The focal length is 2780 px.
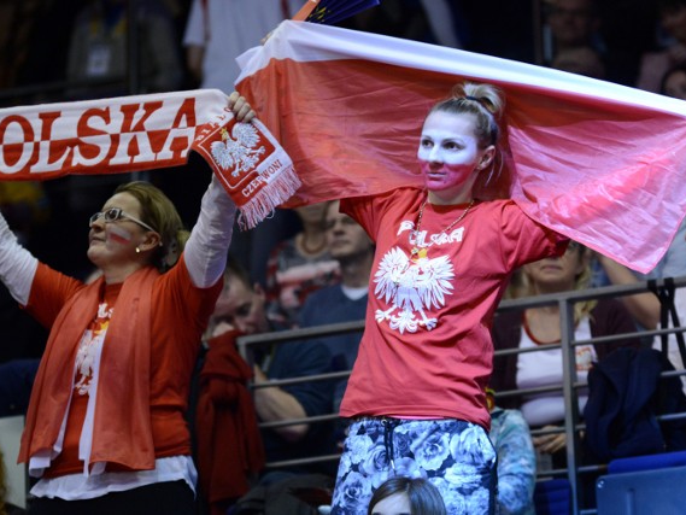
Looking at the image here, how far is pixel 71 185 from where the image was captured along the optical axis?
15.5m

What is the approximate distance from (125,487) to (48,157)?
1537mm

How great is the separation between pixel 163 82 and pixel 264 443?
3.98 m

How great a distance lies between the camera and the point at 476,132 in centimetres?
839

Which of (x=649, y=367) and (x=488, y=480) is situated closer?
(x=488, y=480)

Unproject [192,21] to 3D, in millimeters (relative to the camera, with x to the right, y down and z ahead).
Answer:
(-792, -1241, 14572)

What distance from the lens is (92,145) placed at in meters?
9.53

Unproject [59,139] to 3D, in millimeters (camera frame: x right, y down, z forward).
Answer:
(-981, -409, 9602)

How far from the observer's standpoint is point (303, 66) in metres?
9.29

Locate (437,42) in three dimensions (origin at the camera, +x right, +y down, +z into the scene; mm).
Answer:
(471, -1075, 13903)

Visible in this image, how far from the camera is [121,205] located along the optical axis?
9230 millimetres

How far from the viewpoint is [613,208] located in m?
8.40

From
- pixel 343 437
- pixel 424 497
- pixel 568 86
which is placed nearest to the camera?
pixel 424 497

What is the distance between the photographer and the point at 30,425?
8.85 meters

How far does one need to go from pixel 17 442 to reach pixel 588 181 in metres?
3.04

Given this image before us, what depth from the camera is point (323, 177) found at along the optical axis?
29.8 feet

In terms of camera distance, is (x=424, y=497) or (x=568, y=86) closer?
(x=424, y=497)

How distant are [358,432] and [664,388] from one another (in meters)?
2.04

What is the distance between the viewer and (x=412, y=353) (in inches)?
311

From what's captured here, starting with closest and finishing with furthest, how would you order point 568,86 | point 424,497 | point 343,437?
point 424,497
point 568,86
point 343,437

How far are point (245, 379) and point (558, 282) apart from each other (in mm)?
1337

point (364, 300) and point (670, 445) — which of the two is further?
point (364, 300)

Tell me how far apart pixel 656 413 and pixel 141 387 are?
1.96 meters
